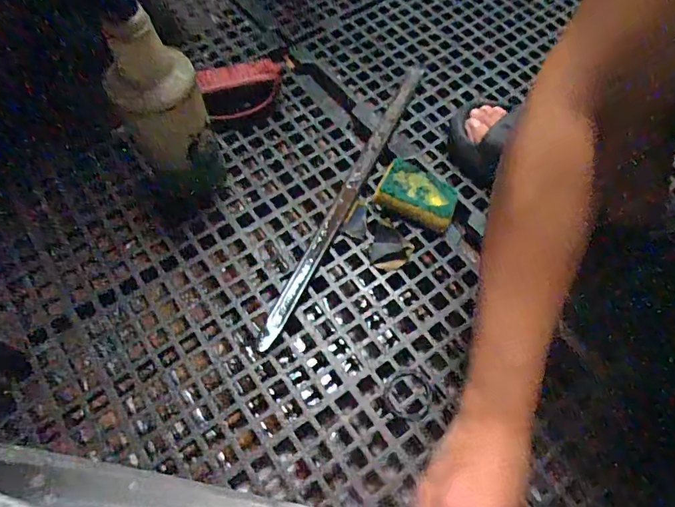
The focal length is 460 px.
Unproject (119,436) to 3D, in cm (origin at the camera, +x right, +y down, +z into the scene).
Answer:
(-21.5, 18.1, 46.5)

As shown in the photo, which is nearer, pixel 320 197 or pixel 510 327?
pixel 510 327

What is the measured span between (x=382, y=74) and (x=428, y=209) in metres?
0.270

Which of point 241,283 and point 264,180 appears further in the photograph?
point 264,180

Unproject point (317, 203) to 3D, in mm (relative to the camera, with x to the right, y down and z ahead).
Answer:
(-25, -63, 583)

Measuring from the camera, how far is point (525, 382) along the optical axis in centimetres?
33.4

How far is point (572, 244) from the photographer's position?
13.33 inches

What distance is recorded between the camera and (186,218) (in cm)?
56.1

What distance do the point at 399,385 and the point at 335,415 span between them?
73 millimetres

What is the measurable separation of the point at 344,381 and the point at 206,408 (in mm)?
143

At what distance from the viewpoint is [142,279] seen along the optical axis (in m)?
0.536

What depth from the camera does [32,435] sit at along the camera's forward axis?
18.03 inches

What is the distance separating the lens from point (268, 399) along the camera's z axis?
1.555 feet

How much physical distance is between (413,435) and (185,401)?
0.235 m

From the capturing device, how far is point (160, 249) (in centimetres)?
55.0

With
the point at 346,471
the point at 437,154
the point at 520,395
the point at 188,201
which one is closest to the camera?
the point at 520,395

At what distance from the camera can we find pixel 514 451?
12.46 inches

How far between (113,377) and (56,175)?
0.231 meters

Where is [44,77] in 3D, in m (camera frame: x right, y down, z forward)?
(-0.271, -0.163, 0.440)

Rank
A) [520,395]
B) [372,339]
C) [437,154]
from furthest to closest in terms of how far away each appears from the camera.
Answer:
[437,154]
[372,339]
[520,395]

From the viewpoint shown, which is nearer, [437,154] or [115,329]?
[115,329]

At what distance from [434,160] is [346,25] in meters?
0.287

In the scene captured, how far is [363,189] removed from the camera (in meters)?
0.584
